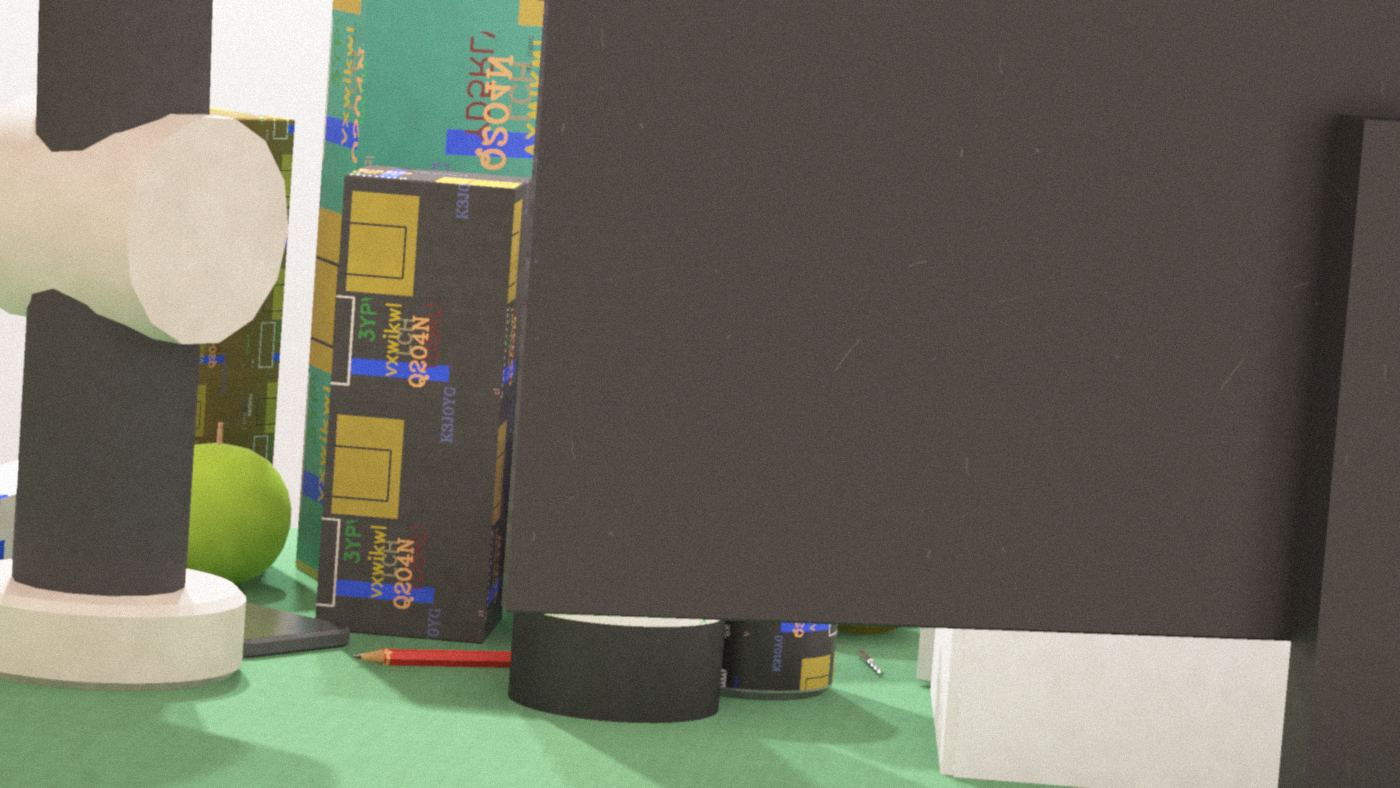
the box near [422, 402] depth ... 2.02 metres
range to the point at [873, 46] ... 1.55 metres
the point at [350, 447] z-depth ... 2.03 metres
